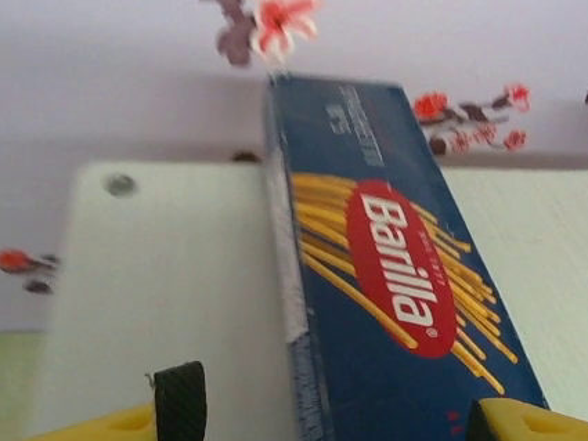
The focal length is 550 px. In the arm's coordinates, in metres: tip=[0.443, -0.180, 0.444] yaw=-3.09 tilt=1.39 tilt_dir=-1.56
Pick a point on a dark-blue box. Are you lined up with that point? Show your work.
Dark-blue box: pixel (401, 335)
Where the gripper would land if lowered vertically: below the picture
Error right in the picture ~ 0.028 m
Error up in the picture ~ 0.049 m
Picture right, in the arm's axes = (cos(yaw), sin(yaw)) = (cos(-3.09), sin(-3.09)) = (-0.999, -0.052)
Picture up, in the arm's axes = (-sin(yaw), cos(yaw)) = (0.052, -0.999)
Move = error right * picture right + error up * picture up = 0.028 * (-0.999, -0.052) + 0.049 * (0.052, -0.999) = (-0.025, -0.050) m
Goal = tip + move = (0.443, -0.180) + (-0.025, -0.050) = (0.418, -0.230) m
Distance to move = sqrt((-0.025)**2 + (-0.050)**2) = 0.056 m
Lined up (within 0.02 m)? 0.056 >= 0.02, so no
